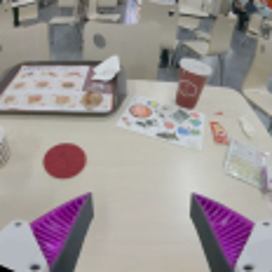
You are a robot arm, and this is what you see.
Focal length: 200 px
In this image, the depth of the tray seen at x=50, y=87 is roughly 567 mm.
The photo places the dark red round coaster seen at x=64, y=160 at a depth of 399 mm.
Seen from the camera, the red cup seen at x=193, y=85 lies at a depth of 511 mm.
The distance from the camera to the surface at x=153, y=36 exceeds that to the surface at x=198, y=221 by 727 mm.
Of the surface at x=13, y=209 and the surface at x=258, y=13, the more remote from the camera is the surface at x=258, y=13.
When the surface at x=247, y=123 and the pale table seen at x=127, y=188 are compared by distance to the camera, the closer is the pale table seen at x=127, y=188.
